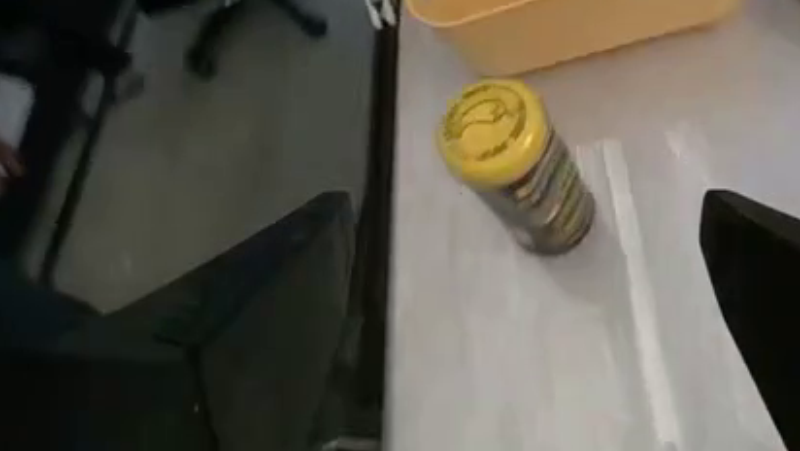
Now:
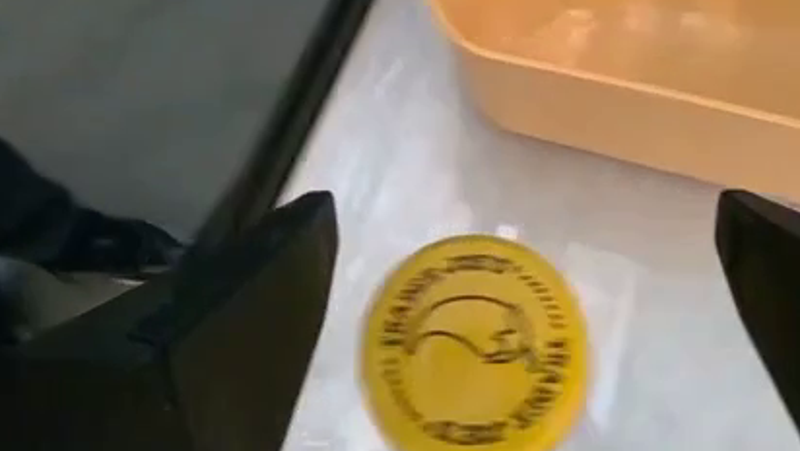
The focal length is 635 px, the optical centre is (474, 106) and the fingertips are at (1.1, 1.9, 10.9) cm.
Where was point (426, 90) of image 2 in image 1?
[446, 83]
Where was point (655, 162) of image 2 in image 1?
[602, 45]
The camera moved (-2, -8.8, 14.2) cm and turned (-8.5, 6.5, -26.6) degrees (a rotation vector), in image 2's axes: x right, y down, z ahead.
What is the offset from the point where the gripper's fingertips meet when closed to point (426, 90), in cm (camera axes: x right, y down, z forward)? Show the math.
Same point in image 1: (446, 83)
Lens distortion: small
With the camera's turn undone = (446, 83) rotated by (8.5, -6.5, 26.6) degrees = (410, -37)
Shift in y = -37 - 90 = -127 px
Pixels from centre = -37 - 106 = -143 px
Depth = (focal length * move down - pixels from centre * move ahead) / shift = (635 * (-8.8) - (-143) * 14.2) / (-127) = (-5588 - (-2030.6)) / (-127) = -3557.4 / (-127) = 28.0 cm
Right of the camera = (x - centre x) * depth / focal length = (426 - 474) * 28.0 / 635 = -2.1 cm
Down from the camera = (y - centre y) * depth / focal length = (90 - 106) * 28.0 / 635 = -0.7 cm
From the fingertips = (right, down, depth) - fingertips = (-2.1, -0.7, 28.0) - (1.1, 1.9, 10.9) = (-3.2, -2.6, 17.1) cm
If I closed now, would that point be between the fingertips? no
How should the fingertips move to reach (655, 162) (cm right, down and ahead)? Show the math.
Same point in image 1: (602, 45)
Lens distortion: small
With the camera's turn undone = (602, 45) rotated by (8.5, -6.5, 26.6) degrees = (568, 1)
Shift in y = 1 - 162 = -161 px
Pixels from centre = 1 - 106 = -105 px
Depth = (focal length * move down - pixels from centre * move ahead) / shift = (635 * (-8.8) - (-105) * 14.2) / (-161) = (-5588 - (-1491)) / (-161) = -4097 / (-161) = 25.4 cm
Right of the camera = (x - centre x) * depth / focal length = (655 - 474) * 25.4 / 635 = 7.2 cm
Down from the camera = (y - centre y) * depth / focal length = (162 - 106) * 25.4 / 635 = 2.2 cm
From the fingertips = (right, down, depth) - fingertips = (7.2, 2.2, 25.4) - (1.1, 1.9, 10.9) = (6.1, 0.3, 14.5) cm
If I closed now, would that point be between the fingertips? no
